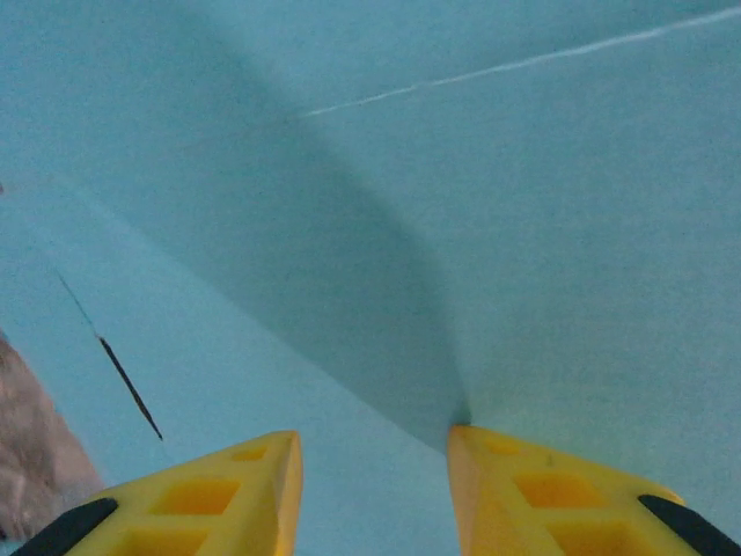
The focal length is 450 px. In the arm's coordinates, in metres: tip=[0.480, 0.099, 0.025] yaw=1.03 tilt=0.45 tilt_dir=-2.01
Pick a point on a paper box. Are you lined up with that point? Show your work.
Paper box: at (486, 174)
Where the gripper would land: (392, 423)
Offset right in the image ≈ 0.016 m
Offset up in the image ≈ 0.057 m
Image right, in the arm's axes = (cos(yaw), sin(yaw)) = (cos(1.03), sin(1.03)) = (0.515, 0.857)
Image up, in the arm's axes = (-sin(yaw), cos(yaw)) = (-0.857, 0.515)
Move = offset right × image right + offset up × image up = 0.016 × (0.515, 0.857) + 0.057 × (-0.857, 0.515) = (-0.041, 0.043) m
New position = tip + move = (0.480, 0.099) + (-0.041, 0.043) = (0.439, 0.142) m
Distance to move = √((-0.041)² + 0.043²) = 0.059 m
Lined up (within 0.02 m)? 0.059 ≥ 0.02, so no
